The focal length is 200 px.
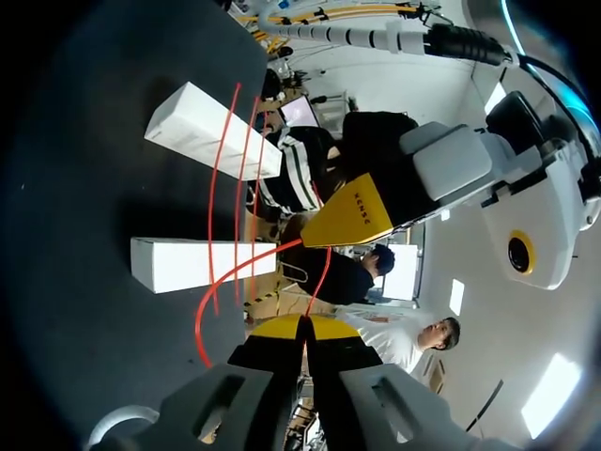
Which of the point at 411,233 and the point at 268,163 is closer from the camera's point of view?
the point at 268,163

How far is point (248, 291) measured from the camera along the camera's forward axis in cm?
166.5

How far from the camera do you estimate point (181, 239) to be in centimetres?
31.0

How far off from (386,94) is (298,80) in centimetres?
144.7

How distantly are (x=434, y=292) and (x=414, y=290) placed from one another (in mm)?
1177

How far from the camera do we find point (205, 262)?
25.4 cm

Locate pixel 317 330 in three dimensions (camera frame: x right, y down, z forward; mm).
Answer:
(6, 45, 81)

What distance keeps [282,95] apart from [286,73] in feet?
0.910

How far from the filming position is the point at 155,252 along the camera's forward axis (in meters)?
0.180

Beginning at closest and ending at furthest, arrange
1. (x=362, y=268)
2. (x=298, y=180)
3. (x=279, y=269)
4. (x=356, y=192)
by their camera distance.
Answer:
1. (x=356, y=192)
2. (x=298, y=180)
3. (x=362, y=268)
4. (x=279, y=269)

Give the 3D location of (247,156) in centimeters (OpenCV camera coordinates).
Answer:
(-10.5, -13.4, 33.2)

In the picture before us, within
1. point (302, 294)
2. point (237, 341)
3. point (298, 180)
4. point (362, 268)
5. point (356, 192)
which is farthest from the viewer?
point (302, 294)

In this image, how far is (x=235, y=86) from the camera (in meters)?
0.394

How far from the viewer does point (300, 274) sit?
55.09 inches

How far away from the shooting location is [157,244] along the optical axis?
0.183 metres

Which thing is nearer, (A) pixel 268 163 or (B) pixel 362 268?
(A) pixel 268 163

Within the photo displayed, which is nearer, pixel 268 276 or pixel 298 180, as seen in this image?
pixel 298 180

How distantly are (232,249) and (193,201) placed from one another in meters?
0.137

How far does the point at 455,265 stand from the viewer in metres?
2.916

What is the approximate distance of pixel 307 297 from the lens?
2996 mm

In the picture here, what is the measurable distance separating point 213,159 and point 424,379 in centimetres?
503.9

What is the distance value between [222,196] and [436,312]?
4.865 m

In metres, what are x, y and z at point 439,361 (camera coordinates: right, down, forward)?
(2.573, 2.510, 2.500)
